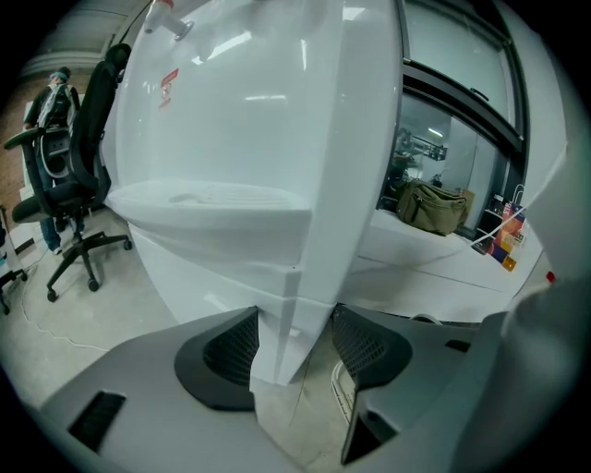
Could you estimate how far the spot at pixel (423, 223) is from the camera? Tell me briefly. 37.1 cm.
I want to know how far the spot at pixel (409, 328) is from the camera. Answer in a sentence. That's 4.4 cm.
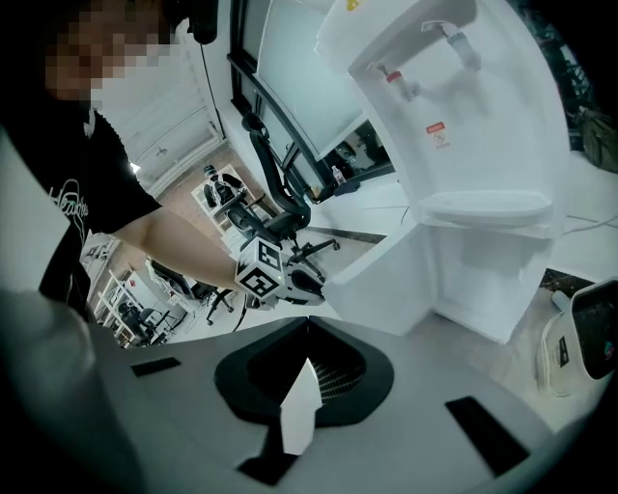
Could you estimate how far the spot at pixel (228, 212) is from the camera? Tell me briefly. 81.3 cm.
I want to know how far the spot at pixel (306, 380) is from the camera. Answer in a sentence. That's 50.1 cm.
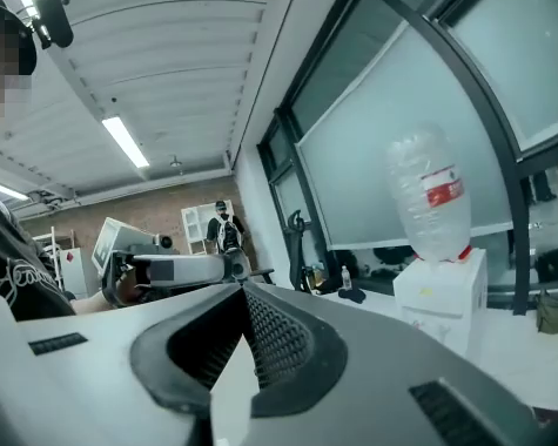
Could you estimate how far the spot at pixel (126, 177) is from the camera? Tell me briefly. 253.3 cm.
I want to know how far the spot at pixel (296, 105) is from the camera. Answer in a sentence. That's 186.2 cm.
